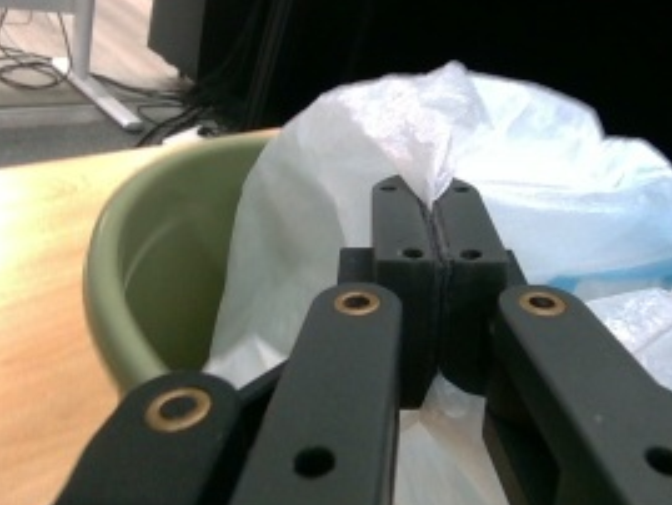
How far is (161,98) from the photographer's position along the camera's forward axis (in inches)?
84.52

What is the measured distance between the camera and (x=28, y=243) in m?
0.449

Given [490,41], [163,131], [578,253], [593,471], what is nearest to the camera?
[593,471]

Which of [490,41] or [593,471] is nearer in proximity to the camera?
[593,471]

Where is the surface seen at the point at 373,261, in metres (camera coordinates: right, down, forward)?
(0.007, 0.002, 0.099)

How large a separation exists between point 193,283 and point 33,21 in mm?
2508

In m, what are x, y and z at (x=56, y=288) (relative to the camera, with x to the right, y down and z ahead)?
(-0.206, 0.026, 0.422)

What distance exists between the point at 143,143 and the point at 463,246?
190.4 cm

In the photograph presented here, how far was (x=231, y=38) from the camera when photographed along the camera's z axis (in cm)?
190.4

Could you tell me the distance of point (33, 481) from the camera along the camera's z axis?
31.0 cm

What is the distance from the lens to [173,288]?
25.5 centimetres

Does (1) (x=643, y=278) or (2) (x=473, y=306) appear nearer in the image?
(2) (x=473, y=306)

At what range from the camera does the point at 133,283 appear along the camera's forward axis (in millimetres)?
216

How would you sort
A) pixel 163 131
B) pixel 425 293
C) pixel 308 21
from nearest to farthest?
pixel 425 293, pixel 308 21, pixel 163 131

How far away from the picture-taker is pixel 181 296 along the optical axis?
26.2 cm

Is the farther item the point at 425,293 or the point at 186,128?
the point at 186,128

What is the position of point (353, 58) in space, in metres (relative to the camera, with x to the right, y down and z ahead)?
(0.056, -0.590, 1.636)

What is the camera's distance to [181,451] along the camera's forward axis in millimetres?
56

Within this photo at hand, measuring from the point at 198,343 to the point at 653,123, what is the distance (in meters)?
1.130

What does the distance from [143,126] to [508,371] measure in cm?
202.4

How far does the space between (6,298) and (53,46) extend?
212.4cm

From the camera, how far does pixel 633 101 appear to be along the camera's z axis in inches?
42.92
